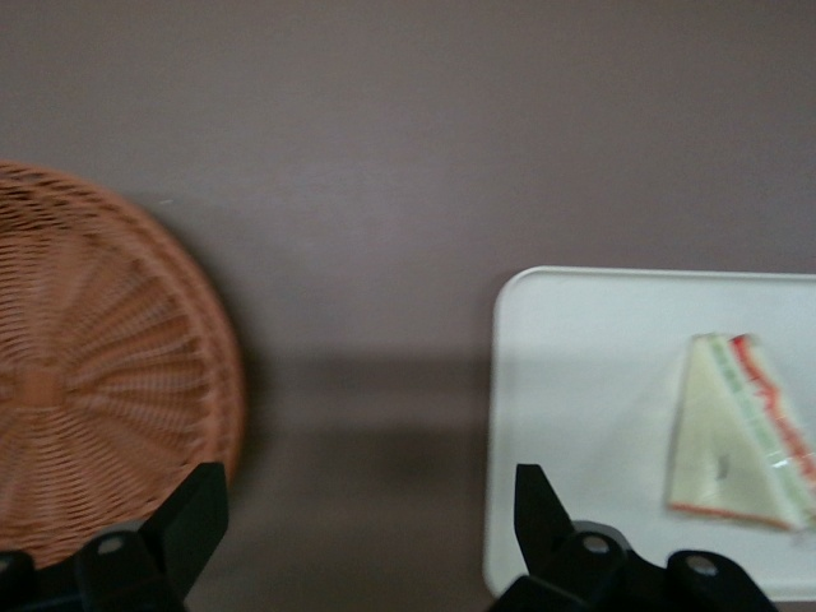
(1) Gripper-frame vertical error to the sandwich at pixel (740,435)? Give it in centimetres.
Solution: 6.9 cm down
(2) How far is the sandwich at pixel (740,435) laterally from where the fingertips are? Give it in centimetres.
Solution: 25.2 cm right
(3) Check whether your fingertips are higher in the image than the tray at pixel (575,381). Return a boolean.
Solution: false
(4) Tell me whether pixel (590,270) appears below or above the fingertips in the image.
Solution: above
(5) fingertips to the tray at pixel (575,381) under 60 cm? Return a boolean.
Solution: true
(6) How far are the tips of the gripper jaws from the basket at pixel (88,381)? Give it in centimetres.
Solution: ~27.9 cm
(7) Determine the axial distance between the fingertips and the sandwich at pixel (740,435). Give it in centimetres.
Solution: ~18.4 cm
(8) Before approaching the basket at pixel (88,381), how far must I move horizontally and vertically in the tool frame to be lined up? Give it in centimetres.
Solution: 21.2 cm left, 2.6 cm down
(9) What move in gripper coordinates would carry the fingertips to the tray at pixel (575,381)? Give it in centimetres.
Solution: 14.0 cm right, 3.7 cm down, 21.3 cm forward
